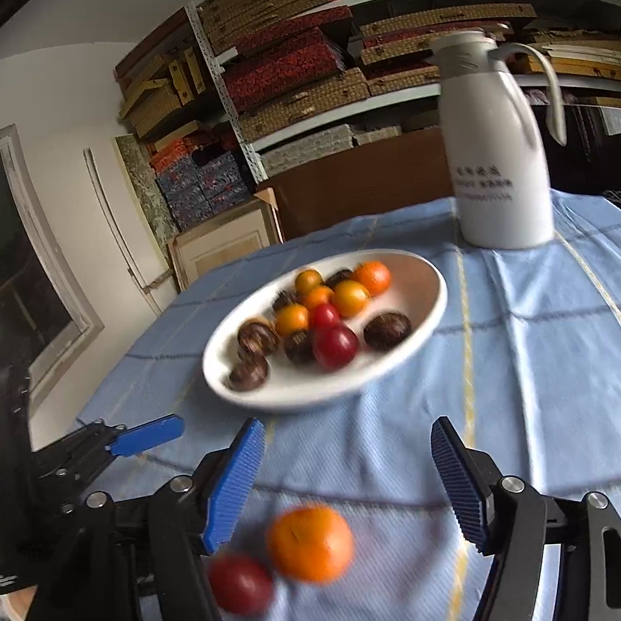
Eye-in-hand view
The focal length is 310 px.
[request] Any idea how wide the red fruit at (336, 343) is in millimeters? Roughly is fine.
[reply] 38
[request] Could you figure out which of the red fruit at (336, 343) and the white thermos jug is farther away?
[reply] white thermos jug
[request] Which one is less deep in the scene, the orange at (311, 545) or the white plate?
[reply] orange
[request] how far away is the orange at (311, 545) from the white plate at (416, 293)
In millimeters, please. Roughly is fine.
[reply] 254
